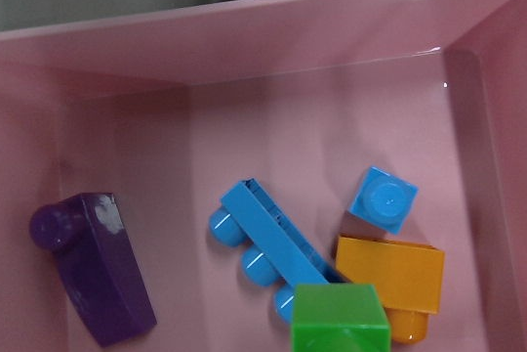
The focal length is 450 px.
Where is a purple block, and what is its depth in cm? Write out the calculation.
Position in the image: (80, 229)
Endpoints: (66, 199), (117, 342)
Apparent size = √((117 - 66)² + (342 - 199)²) = 152 px
Real size ≈ 9.5 cm
Distance = focal length × real size / apparent size = 450 × 9.5 / 152 = 28.1 cm
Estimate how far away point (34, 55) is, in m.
0.247
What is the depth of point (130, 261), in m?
0.302
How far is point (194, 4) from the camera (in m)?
0.327
